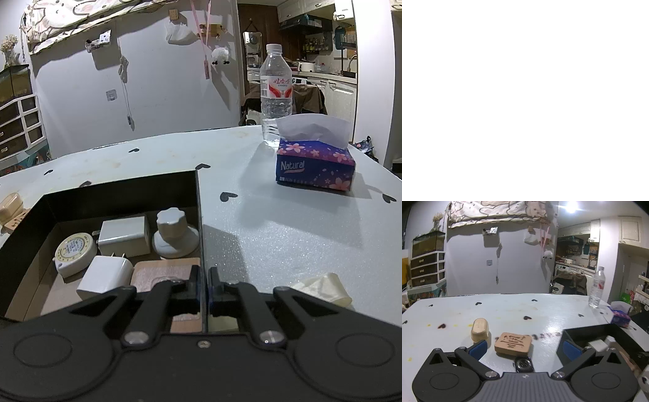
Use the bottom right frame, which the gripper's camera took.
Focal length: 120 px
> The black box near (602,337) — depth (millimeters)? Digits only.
275
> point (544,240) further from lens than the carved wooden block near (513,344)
Yes
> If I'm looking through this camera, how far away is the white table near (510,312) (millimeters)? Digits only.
415
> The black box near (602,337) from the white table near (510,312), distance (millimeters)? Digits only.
321
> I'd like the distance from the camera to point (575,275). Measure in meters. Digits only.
1.15
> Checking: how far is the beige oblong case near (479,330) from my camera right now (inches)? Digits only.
10
